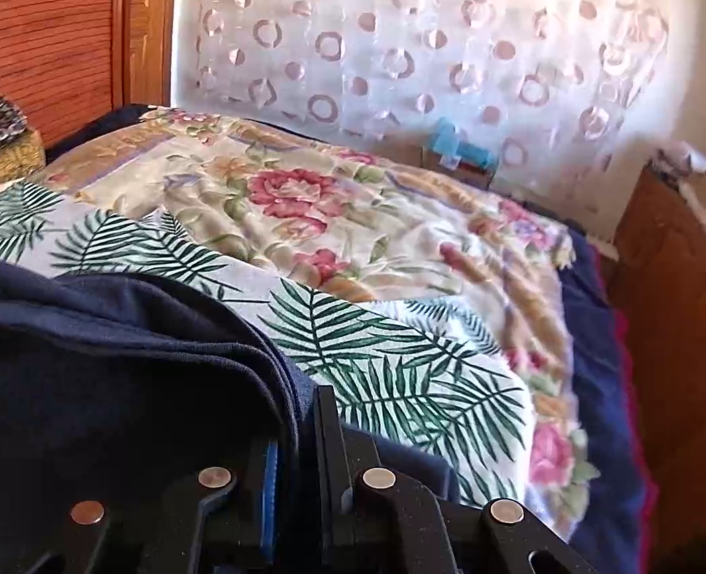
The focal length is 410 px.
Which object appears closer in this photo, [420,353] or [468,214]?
[420,353]

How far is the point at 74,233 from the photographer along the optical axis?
31.9 cm

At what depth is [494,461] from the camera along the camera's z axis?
0.23 metres

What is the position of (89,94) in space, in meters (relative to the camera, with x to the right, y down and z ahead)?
(-0.746, -0.576, 0.977)

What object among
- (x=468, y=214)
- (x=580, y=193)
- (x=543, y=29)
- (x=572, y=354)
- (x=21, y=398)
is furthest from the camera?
(x=580, y=193)

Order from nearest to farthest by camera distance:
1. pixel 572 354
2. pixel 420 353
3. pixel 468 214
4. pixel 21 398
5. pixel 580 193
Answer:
pixel 21 398
pixel 420 353
pixel 572 354
pixel 468 214
pixel 580 193

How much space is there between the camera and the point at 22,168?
1.189 ft

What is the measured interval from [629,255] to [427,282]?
4.147 ft

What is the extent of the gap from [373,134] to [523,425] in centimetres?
180.7

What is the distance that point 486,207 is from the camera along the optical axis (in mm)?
1156

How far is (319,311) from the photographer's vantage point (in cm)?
30.2

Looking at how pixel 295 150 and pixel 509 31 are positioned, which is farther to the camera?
pixel 509 31

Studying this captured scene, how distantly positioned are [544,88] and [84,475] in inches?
74.93

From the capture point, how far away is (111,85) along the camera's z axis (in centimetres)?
104.9

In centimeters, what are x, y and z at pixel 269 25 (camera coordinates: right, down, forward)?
(-35.4, -123.9, 171.2)

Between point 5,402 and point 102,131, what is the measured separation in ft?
3.77

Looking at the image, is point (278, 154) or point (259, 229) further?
point (278, 154)

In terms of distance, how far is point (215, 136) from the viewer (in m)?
1.18

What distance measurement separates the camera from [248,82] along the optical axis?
1.91 m

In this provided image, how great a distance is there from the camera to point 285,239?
85.1 centimetres

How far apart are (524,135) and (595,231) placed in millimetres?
546

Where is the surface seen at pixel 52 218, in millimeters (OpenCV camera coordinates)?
(-283, -68, 330)

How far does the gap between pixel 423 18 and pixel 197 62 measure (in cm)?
117.3
